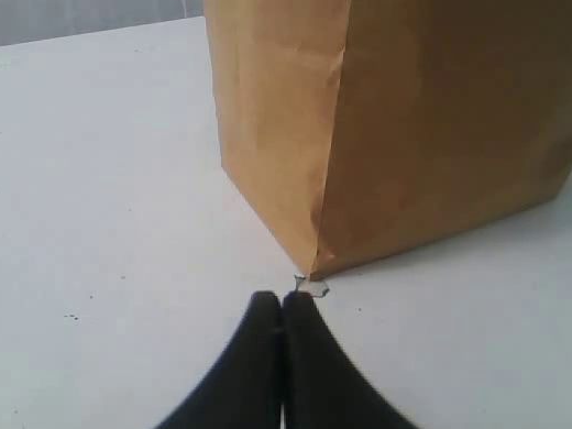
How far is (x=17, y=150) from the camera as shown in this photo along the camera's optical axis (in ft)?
1.490

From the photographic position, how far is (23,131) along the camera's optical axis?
47.8 centimetres

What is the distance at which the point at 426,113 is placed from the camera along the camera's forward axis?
0.267 m

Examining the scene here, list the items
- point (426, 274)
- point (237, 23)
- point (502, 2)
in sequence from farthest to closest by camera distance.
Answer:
point (426, 274)
point (237, 23)
point (502, 2)

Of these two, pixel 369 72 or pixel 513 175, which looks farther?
pixel 513 175

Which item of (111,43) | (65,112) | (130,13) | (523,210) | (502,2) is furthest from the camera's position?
(130,13)

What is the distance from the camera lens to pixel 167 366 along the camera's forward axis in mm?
278

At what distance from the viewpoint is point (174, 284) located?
32.2cm

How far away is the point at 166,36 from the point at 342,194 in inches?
18.11

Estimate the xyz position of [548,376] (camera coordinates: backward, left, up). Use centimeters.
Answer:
(-26.7, -12.4, -7.6)

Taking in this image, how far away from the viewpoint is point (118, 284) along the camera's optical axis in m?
0.325

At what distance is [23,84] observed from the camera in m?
0.562

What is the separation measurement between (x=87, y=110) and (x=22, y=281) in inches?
8.86

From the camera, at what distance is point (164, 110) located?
0.500 m

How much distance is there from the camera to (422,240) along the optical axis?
1.086ft

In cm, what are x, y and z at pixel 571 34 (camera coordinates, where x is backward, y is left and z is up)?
(-27.1, -14.2, 8.9)

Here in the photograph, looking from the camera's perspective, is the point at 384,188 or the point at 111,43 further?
the point at 111,43

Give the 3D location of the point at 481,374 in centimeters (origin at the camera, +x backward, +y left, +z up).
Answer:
(-26.8, -9.3, -7.6)

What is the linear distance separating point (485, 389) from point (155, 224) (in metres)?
0.223

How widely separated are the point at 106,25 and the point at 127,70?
18.4 centimetres

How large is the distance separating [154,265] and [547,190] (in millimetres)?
254

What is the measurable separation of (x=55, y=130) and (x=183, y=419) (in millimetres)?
460

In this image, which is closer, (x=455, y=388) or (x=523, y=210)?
(x=455, y=388)
